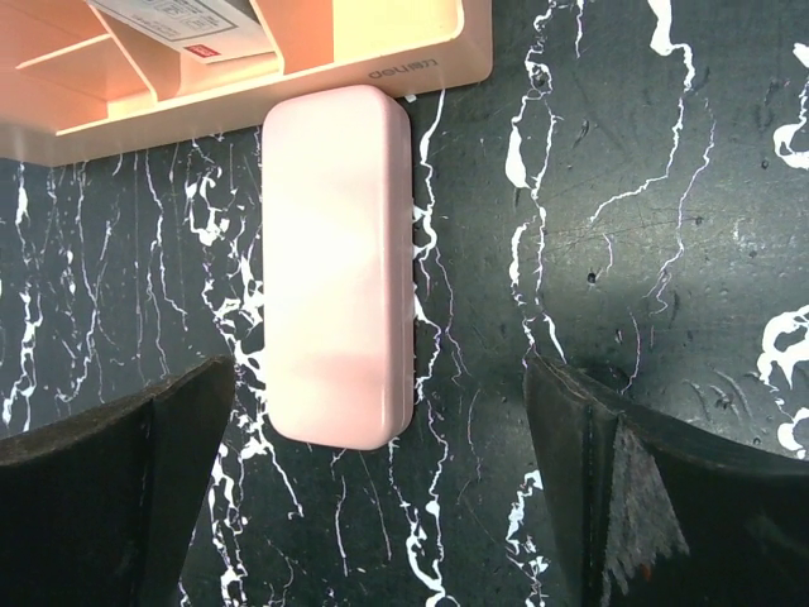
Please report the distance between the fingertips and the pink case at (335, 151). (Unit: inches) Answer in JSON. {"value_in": 4.5}
